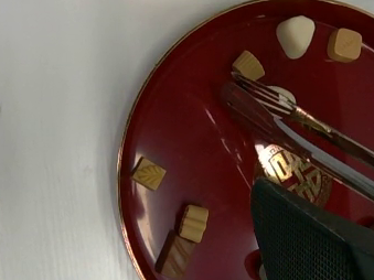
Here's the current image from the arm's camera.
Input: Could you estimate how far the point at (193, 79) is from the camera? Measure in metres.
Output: 0.363
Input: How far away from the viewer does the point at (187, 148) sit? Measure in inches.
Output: 14.1
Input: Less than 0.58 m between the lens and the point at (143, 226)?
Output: yes
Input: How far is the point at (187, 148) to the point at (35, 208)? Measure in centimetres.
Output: 13.0
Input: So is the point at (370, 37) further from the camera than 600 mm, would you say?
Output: no
